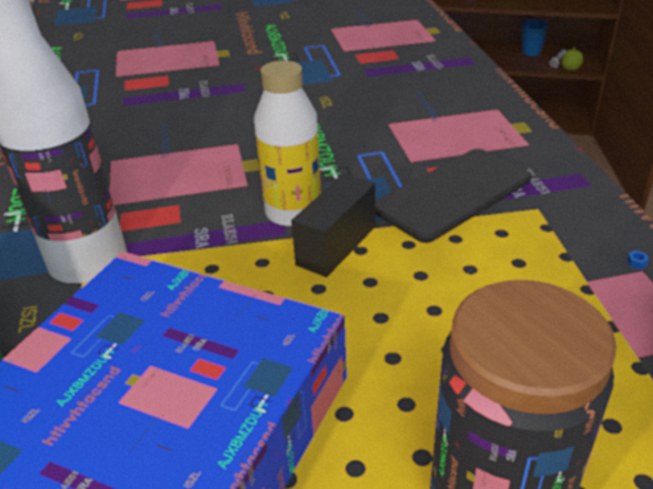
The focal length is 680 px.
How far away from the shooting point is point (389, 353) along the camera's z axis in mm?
455

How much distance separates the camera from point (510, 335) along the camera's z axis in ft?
0.935

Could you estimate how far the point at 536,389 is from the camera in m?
0.262

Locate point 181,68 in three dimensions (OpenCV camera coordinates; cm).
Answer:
(-17.3, -21.3, 83.8)

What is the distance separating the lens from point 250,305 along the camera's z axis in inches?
16.30

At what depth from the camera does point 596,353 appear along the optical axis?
275 mm

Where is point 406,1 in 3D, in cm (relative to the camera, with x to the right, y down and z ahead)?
(11.8, -35.4, 99.9)

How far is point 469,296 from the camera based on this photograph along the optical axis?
30.5 cm

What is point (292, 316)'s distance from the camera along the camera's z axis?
15.95 inches

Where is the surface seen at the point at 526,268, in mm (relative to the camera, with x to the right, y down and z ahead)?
(154, 19, 517)

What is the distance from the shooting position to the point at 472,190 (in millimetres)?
589

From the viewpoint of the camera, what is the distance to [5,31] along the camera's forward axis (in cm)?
42.3
